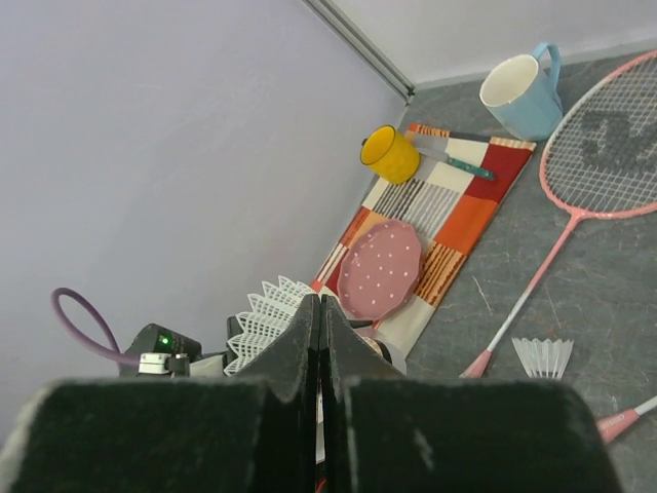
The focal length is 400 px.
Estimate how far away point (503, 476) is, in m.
0.030
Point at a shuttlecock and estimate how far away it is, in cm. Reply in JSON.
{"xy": [544, 358], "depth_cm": 46.3}
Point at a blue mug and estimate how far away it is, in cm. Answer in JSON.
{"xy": [514, 81], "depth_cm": 56.9}
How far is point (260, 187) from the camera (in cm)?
84.2
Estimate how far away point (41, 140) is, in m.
0.636
